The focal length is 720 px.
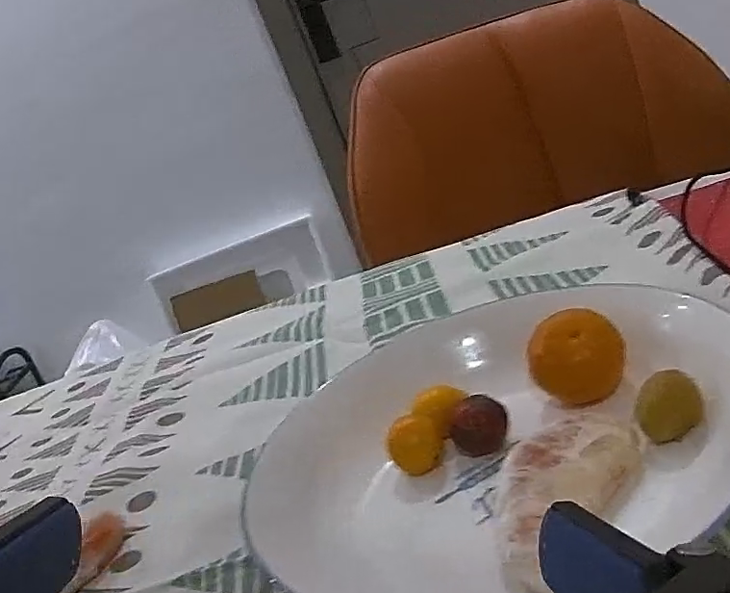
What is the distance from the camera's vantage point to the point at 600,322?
0.960 feet

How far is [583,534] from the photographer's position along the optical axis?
0.360 feet

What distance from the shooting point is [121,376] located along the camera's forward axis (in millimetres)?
572

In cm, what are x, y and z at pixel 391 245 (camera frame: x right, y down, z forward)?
(2.8, -5.2, 74.1)

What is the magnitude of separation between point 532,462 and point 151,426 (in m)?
0.283

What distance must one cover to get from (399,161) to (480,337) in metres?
0.451

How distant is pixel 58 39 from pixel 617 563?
188.4 centimetres

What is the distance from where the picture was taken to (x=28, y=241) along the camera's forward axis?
1.831m

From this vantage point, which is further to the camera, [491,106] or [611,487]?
[491,106]

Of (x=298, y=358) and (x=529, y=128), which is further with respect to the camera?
(x=529, y=128)

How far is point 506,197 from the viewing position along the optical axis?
2.614 feet

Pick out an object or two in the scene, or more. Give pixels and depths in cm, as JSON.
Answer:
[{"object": "plate", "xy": [306, 526], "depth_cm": 26.3}, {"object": "pomelo segment", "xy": [570, 468], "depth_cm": 24.2}]

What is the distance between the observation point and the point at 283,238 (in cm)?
179.8

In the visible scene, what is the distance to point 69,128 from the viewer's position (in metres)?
1.725

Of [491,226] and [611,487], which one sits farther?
[491,226]

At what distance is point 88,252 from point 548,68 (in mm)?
1422

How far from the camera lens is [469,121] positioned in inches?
31.29

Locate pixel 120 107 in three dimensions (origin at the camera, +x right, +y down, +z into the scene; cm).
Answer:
(-61.3, -48.7, 171.0)
